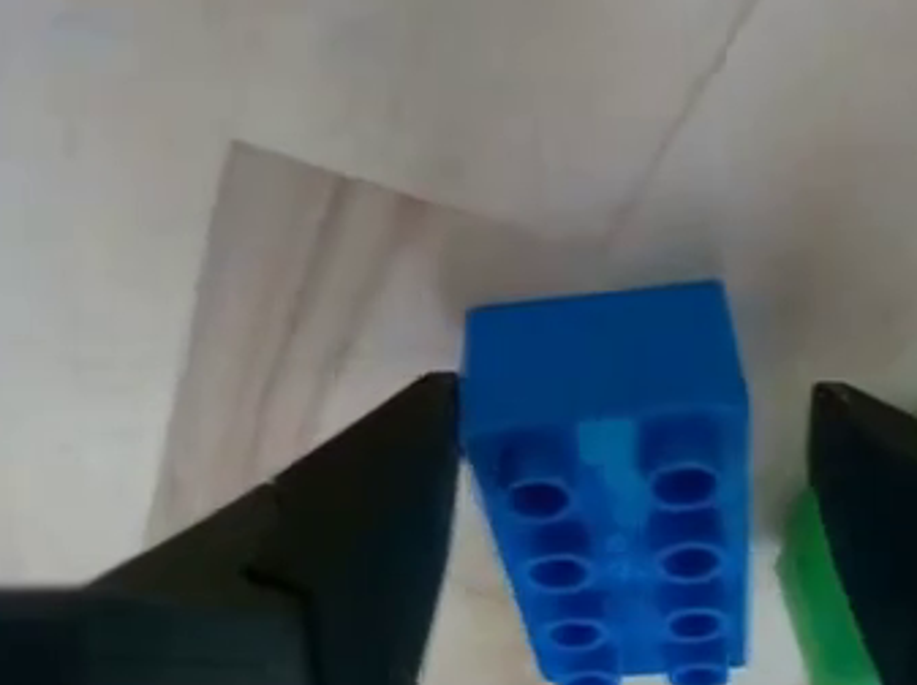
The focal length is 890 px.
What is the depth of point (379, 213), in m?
0.100
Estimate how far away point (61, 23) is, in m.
0.084
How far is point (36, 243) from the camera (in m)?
0.103
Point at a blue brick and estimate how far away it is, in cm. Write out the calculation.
Location: (602, 381)
Endpoints: (482, 502), (745, 483)
Span in the image = √((745 - 482)² + (502 - 483)²) = 264 px
Physical span ≈ 2.9 cm
Distance from the camera = focal length × physical span / span in the image = 890 × 2.9 / 264 = 9.8 cm
